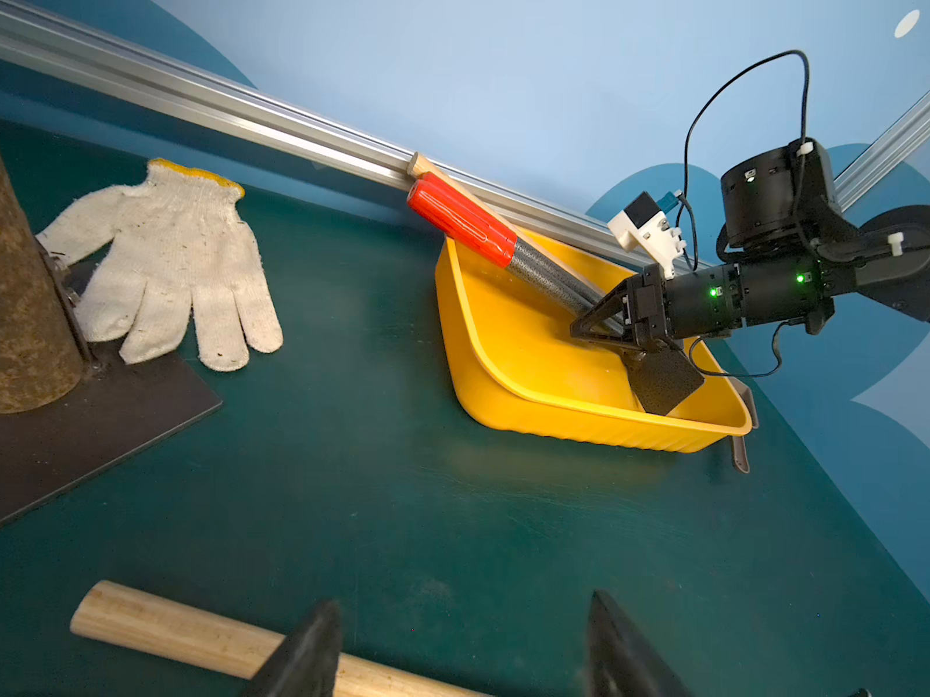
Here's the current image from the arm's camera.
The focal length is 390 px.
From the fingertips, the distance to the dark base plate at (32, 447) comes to 24.4 centimetres.
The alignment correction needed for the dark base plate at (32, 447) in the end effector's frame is 22.0 centimetres left and 3.0 centimetres down.
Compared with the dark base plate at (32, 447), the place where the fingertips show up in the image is lower.
